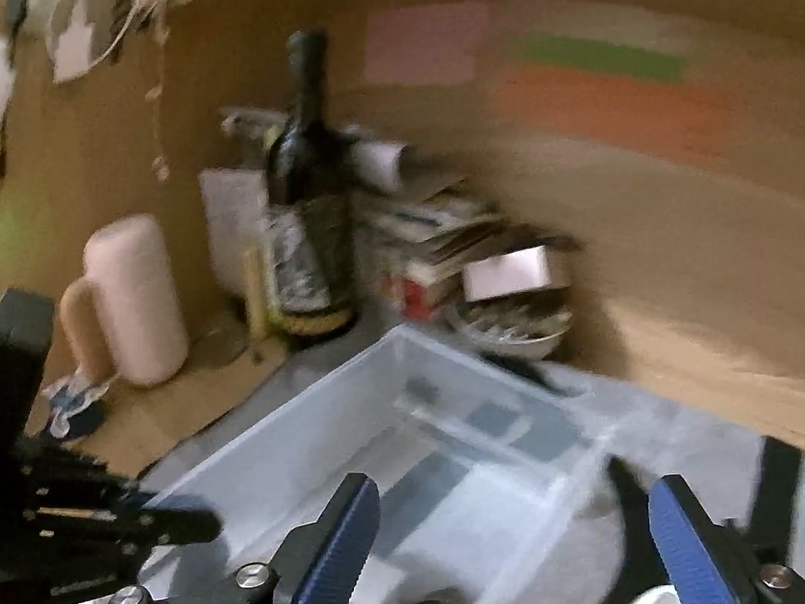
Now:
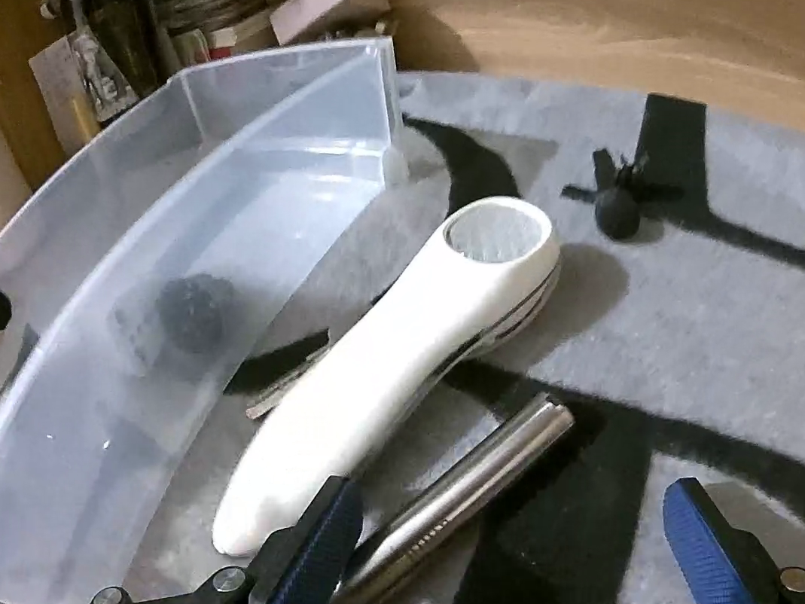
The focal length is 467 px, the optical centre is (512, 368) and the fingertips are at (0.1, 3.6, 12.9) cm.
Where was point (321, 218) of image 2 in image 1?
[522, 536]
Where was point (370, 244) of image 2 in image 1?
[565, 577]
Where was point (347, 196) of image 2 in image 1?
[543, 519]
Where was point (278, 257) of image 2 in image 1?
[487, 565]
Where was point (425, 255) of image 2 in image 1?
out of view
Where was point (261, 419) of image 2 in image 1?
out of view
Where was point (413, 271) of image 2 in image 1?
out of view
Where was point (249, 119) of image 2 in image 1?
[454, 406]
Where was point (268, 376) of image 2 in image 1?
out of view
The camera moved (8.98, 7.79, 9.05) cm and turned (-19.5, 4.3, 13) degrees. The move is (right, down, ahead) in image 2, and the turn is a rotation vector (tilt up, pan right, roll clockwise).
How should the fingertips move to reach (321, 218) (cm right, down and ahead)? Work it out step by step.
In image 1: (522, 536)
Lens distortion: too large to triangulate
Estimated depth ≈ 18.8 cm
Right of the camera ≈ -8.6 cm
Down from the camera ≈ -6.7 cm
Offset = (right, down, depth) - fingertips = (-8.6, -6.7, 18.8) - (0.1, 3.6, 12.9) = (-8.7, -10.3, 5.9) cm
If I closed now, would that point be between the fingertips? no
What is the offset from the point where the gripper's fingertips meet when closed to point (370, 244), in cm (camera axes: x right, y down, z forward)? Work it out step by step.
In image 1: (565, 577)
Lens distortion: too large to triangulate
Estimated depth ≈ 19.1 cm
Right of the camera ≈ -6.2 cm
Down from the camera ≈ -5.4 cm
Offset = (right, down, depth) - fingertips = (-6.2, -5.4, 19.1) - (0.1, 3.6, 12.9) = (-6.3, -9.0, 6.2) cm
If I closed now, would that point be between the fingertips? no
